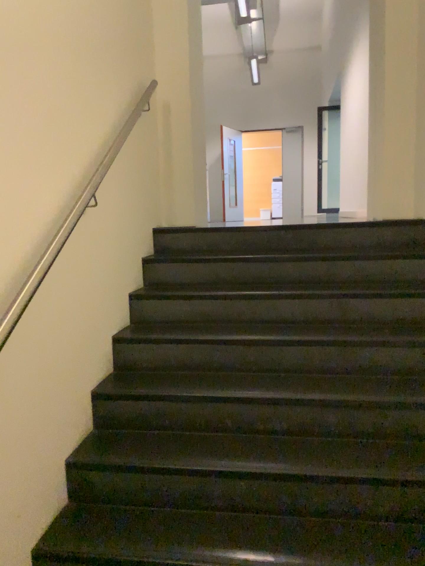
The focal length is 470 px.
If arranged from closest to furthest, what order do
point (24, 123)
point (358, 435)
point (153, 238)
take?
point (24, 123), point (358, 435), point (153, 238)

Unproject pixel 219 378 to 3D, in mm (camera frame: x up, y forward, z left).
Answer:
(-458, 2123, -34)

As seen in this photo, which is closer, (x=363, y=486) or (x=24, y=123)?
(x=24, y=123)

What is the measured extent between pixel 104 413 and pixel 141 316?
0.60 m

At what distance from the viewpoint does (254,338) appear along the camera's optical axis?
2.26m

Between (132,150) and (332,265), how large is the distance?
49.3 inches

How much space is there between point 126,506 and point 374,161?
2.53m

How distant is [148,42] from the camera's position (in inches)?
120

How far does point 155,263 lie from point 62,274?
1083mm

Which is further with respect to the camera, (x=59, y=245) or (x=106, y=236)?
(x=106, y=236)

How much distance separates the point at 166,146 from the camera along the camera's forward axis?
127 inches

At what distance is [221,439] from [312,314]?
0.80 m

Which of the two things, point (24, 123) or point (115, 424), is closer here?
point (24, 123)

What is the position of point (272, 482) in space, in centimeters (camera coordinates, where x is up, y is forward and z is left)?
(-73, 167, -22)

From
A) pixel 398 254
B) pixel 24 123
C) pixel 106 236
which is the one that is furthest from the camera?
pixel 398 254

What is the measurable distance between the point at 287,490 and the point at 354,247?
1469 mm

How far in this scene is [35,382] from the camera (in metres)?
1.52

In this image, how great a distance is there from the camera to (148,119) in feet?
9.33

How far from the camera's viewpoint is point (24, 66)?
148 centimetres

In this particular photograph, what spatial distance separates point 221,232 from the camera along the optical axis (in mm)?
2920

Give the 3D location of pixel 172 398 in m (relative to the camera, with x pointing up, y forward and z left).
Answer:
(-0.51, 1.98, 0.16)

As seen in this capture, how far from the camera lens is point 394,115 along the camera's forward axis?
2961mm

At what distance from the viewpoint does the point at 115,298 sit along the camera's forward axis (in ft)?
7.56
